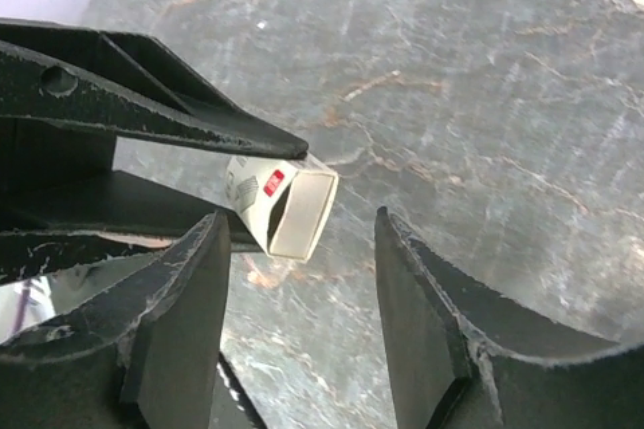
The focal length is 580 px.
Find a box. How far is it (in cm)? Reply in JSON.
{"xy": [279, 191], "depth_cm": 18.0}
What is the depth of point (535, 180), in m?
0.205
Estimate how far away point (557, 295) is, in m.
0.188
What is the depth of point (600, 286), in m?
0.179
